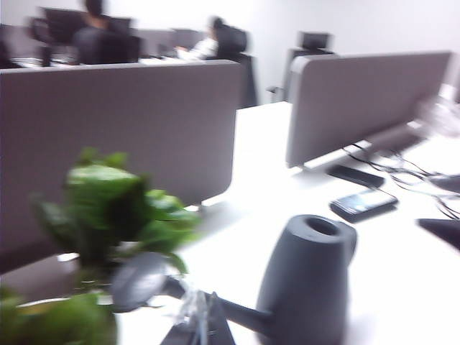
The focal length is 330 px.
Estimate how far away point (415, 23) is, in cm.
276.5
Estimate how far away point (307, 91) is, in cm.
88.1
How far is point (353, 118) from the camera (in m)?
1.08
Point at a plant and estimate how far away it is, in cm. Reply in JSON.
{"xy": [111, 210], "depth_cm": 31.8}
